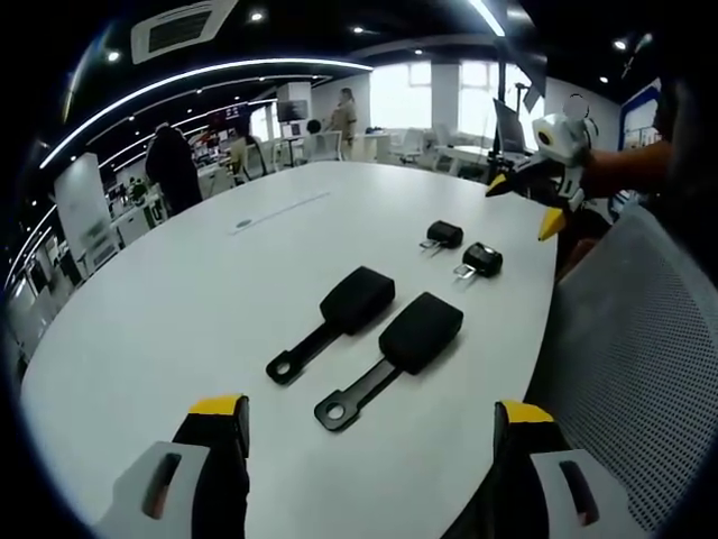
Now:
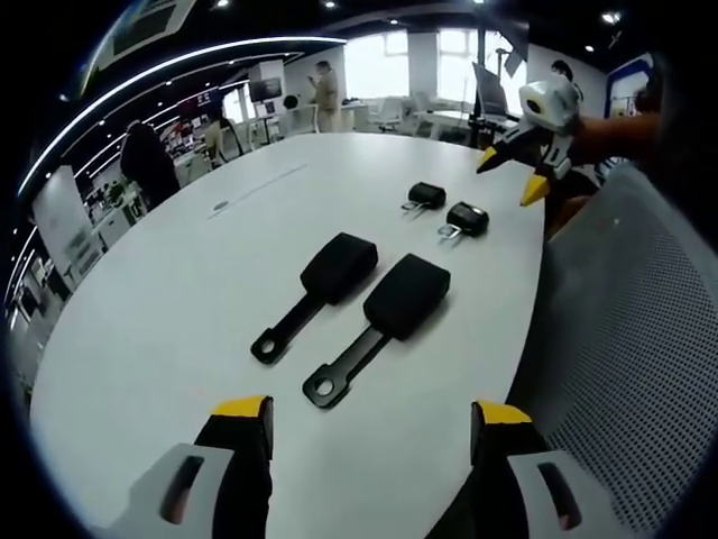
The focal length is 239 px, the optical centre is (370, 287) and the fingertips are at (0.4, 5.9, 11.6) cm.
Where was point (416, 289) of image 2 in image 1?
[430, 326]
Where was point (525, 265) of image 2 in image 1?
[535, 305]
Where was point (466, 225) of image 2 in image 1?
[480, 265]
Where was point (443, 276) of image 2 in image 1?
[456, 316]
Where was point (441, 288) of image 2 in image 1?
[454, 326]
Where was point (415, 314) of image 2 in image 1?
[428, 350]
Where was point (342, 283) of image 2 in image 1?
[360, 315]
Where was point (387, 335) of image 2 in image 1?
[399, 368]
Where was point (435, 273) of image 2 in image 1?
[449, 312]
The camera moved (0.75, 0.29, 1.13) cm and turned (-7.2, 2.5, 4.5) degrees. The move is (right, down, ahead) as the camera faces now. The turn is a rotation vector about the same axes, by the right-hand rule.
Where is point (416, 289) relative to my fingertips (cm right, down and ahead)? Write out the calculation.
In image 1: (430, 326)
Lens distortion: small
Corrected for the turn = (430, 326) rotated by (7.2, -2.5, -4.5) degrees = (420, 291)
Disparity in x = 420 - 416 = 4 px, too small to triangulate
Depth by eye ≈ 20.1 cm
Right of the camera = (x - centre x) × depth / focal length = (416 - 370) × 20.1 / 239 = 3.9 cm
Down from the camera = (y - centre y) × depth / focal length = (289 - 287) × 20.1 / 239 = 0.2 cm
Offset = (right, down, depth) - fingertips = (3.9, 0.2, 20.1) - (0.4, 5.9, 11.6) = (3.5, -5.7, 8.5) cm
Between the fingers? no
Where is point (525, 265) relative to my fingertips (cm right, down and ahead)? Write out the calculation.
In image 1: (535, 305)
Lens distortion: too large to triangulate
Depth by eye ≈ 25.8 cm
Right of the camera ≈ 19.8 cm
Down from the camera ≈ -2.8 cm
Offset = (right, down, depth) - fingertips = (19.8, -2.8, 25.8) - (0.4, 5.9, 11.6) = (19.4, -8.7, 14.2) cm
Between the fingers? no
